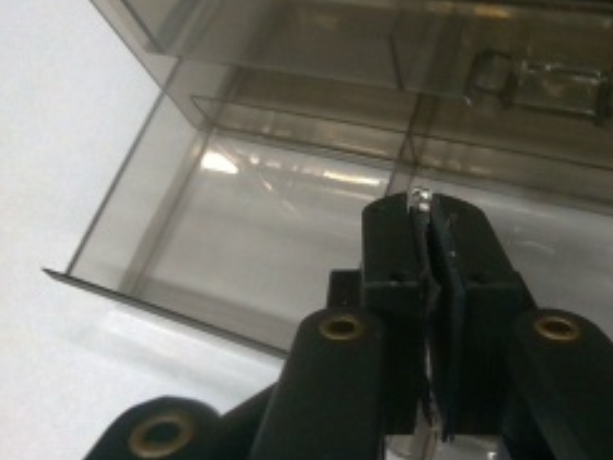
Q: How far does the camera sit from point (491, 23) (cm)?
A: Approximately 10.0 cm.
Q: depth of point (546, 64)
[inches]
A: About 4.0 in.
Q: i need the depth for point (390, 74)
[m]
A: Roughly 0.128 m from the viewpoint.
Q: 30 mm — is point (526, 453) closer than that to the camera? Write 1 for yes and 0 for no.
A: 0
